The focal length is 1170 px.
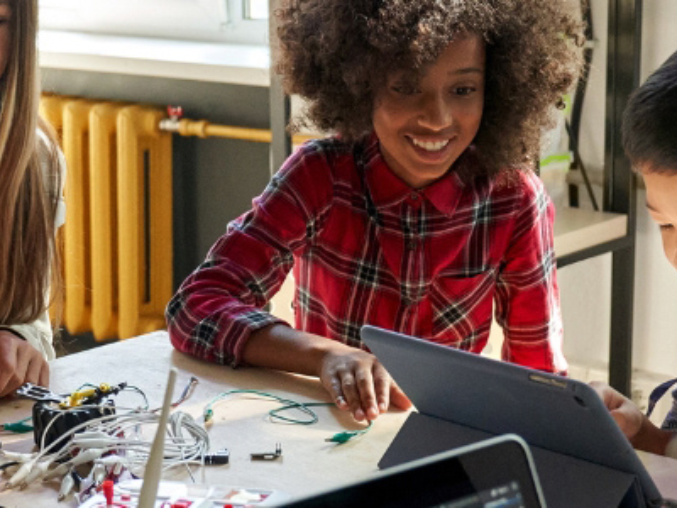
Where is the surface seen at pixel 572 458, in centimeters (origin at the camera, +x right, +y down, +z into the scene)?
(19, 17, 97)

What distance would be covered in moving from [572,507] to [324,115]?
0.89 metres

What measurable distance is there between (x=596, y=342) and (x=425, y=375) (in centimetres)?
159

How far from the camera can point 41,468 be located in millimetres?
1069

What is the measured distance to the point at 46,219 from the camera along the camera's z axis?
5.15ft

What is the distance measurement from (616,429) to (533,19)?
875mm

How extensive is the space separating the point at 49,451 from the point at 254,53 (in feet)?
5.72

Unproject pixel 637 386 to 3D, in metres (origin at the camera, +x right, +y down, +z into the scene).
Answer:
(0.63, 0.28, 2.47)

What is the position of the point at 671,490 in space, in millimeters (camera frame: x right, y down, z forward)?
(295, 210, 1042)

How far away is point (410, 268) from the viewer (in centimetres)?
161

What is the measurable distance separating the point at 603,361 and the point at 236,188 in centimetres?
94

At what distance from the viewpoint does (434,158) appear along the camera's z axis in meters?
1.56

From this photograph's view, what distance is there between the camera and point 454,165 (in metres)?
1.64

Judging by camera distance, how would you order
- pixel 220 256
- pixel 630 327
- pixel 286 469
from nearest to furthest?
pixel 286 469
pixel 220 256
pixel 630 327

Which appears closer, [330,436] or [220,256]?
[330,436]

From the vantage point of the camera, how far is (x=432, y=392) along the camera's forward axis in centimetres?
103

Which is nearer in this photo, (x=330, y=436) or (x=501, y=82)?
(x=330, y=436)

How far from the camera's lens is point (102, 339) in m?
2.90

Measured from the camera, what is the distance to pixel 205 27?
9.49ft

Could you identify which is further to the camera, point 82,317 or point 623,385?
point 82,317

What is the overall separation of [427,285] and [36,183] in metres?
0.55

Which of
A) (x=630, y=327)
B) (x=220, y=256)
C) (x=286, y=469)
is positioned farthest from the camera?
(x=630, y=327)

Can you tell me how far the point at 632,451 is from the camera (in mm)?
929
